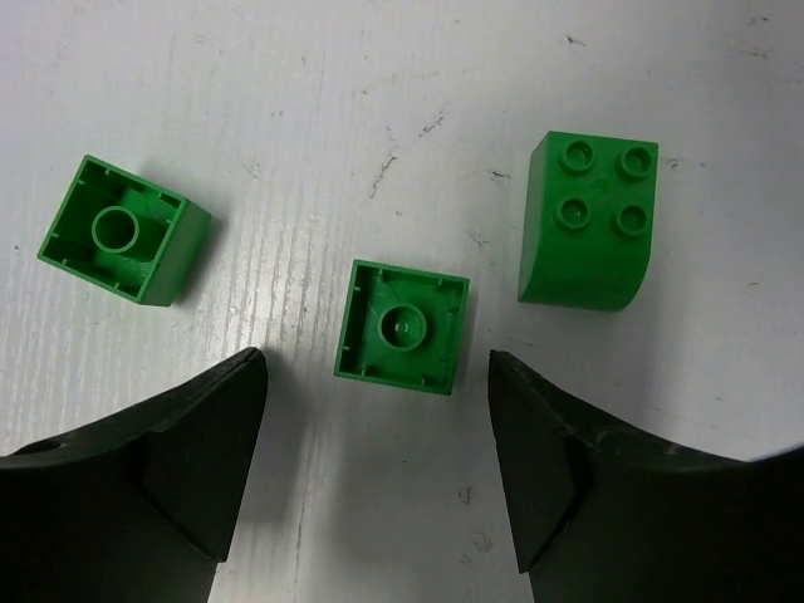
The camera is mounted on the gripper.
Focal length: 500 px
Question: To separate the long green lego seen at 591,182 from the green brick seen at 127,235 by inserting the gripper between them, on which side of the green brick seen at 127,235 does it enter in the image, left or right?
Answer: Right.

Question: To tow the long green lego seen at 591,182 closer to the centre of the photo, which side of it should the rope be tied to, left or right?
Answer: Left.

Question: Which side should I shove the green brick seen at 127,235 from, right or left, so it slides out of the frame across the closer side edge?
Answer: Right.

